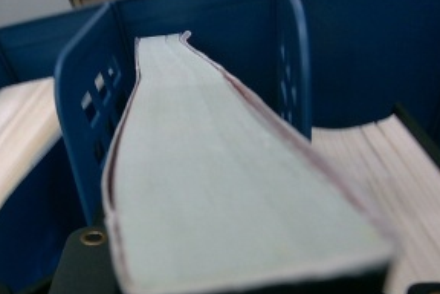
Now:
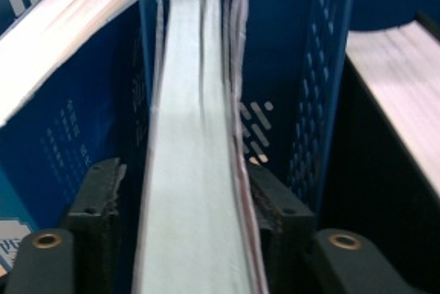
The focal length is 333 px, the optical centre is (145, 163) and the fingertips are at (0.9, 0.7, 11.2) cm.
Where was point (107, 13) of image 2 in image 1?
[30, 153]
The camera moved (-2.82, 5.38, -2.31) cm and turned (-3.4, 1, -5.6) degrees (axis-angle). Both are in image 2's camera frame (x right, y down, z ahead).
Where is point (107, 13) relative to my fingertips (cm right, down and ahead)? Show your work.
Match in image 1: (30, 153)
Lens distortion: small
Without the rotation = (30, 153) rotated by (3.4, -1, 5.6) degrees = (25, 121)
Disparity in y = 121 - 13 = 108 px
Pixels from centre = 121 - 163 = -42 px
Depth = (focal length * move down - pixels from centre * move ahead) / disparity = (333 * 5.38 - (-42) * (-2.31)) / 108 = (1791.54 - 97.02) / 108 = 1694.52 / 108 = 15.7 cm
Right of the camera = (x - centre x) * depth / focal length = (107 - 145) * 15.7 / 333 = -1.8 cm
Down from the camera = (y - centre y) * depth / focal length = (13 - 163) * 15.7 / 333 = -7.1 cm
From the fingertips = (right, down, depth) - fingertips = (-1.8, -7.1, 15.7) - (0.9, 0.7, 11.2) = (-2.7, -7.8, 4.5) cm
Would the fingertips close on that exact spot? no
